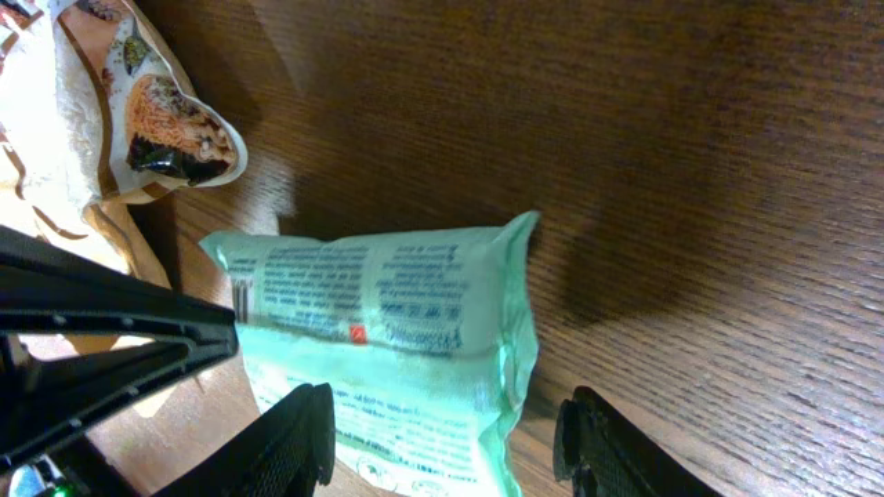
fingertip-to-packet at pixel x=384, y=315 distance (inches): 1
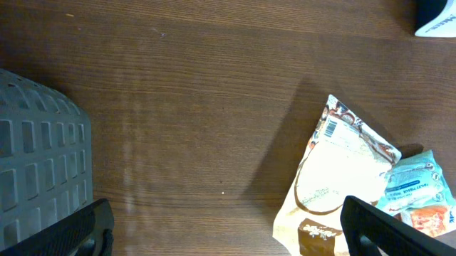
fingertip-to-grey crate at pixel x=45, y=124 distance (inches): 8
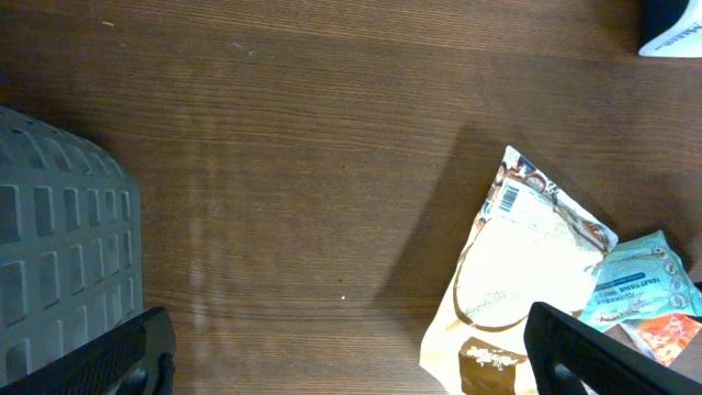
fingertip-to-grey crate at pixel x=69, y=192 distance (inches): 8
